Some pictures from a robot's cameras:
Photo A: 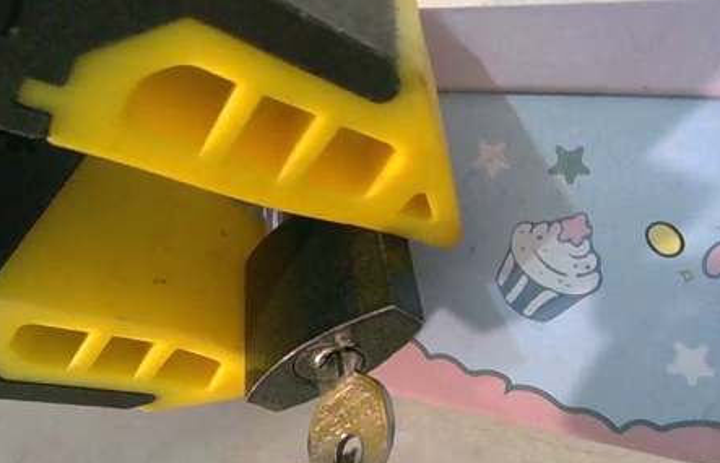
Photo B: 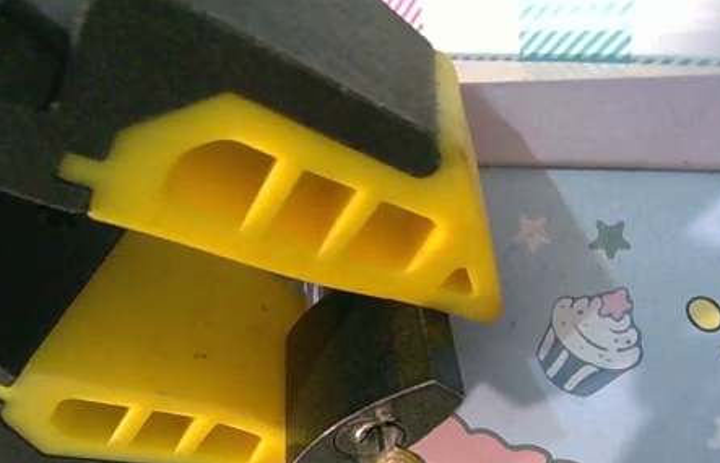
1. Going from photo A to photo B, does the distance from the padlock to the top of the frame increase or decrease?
increase
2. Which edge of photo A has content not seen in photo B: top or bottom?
bottom
